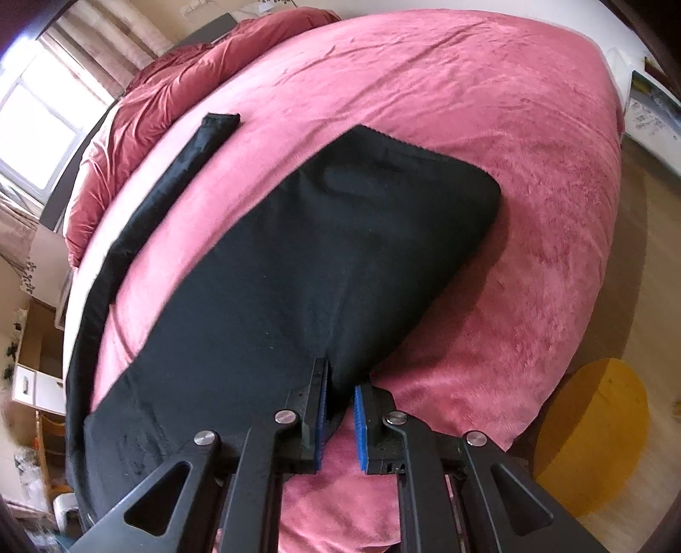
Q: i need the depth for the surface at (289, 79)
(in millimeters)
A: About 341 mm.
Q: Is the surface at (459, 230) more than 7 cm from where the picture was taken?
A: Yes.
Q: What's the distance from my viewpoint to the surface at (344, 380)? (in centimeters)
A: About 11.6 cm.
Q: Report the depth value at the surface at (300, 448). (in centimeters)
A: About 6.8 cm.
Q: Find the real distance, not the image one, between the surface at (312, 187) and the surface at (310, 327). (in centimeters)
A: About 10.1 cm.
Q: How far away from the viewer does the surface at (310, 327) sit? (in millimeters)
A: About 145 mm.
